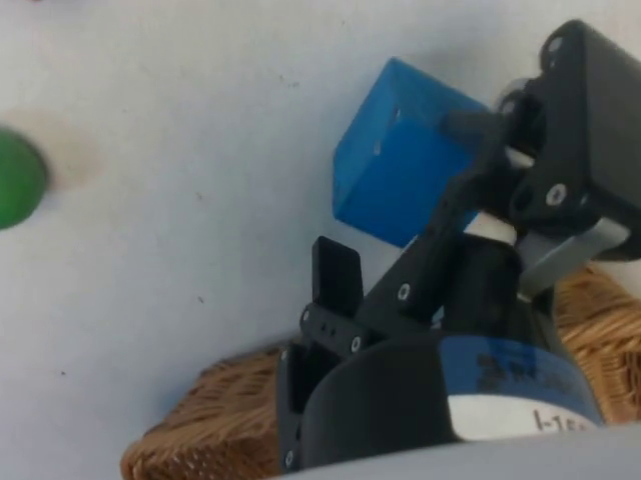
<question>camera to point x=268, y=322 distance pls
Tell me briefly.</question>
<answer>344 mm or so.</answer>
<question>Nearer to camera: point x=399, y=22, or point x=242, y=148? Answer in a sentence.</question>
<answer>That's point x=399, y=22.</answer>
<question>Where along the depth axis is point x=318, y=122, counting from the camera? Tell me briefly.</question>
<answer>Approximately 261 mm.</answer>
